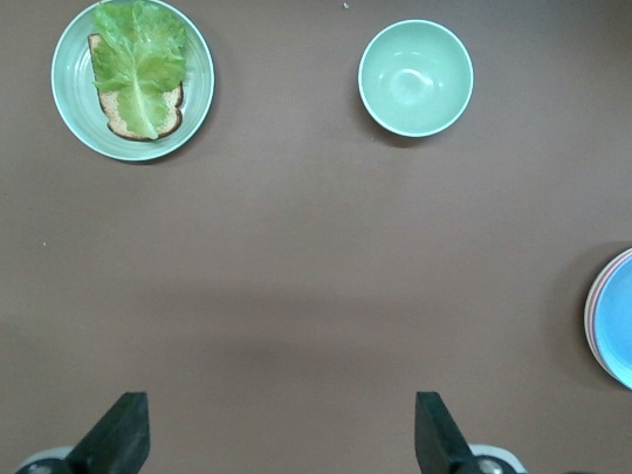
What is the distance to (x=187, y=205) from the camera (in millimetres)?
582

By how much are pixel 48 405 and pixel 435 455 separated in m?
0.638

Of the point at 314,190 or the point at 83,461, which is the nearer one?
the point at 83,461

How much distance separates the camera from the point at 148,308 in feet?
1.941

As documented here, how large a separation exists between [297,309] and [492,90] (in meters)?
0.376

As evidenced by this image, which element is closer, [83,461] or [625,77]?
[83,461]

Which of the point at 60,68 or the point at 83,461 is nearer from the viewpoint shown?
the point at 83,461

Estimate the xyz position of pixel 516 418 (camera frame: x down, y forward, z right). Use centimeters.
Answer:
(24.3, 60.8, 26.8)

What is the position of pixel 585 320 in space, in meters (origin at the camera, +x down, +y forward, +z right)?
(0.106, 0.582, 0.345)

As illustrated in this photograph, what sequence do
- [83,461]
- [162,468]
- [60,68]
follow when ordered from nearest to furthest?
[83,461], [60,68], [162,468]

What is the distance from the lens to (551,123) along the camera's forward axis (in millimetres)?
580

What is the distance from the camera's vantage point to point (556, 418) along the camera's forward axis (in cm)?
60.9

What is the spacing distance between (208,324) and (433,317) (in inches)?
11.59

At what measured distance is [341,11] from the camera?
1.857 ft

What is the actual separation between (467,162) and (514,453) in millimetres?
395

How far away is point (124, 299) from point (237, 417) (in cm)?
21.6

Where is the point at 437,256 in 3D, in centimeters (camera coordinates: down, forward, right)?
(2.6, 59.1, 15.7)

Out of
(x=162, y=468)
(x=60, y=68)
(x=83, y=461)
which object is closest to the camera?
(x=83, y=461)

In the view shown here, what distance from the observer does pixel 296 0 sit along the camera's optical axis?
1.852 feet

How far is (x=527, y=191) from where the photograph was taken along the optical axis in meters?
0.586

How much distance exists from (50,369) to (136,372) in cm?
11.4

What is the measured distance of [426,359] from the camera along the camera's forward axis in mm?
601

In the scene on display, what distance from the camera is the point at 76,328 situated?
593 mm
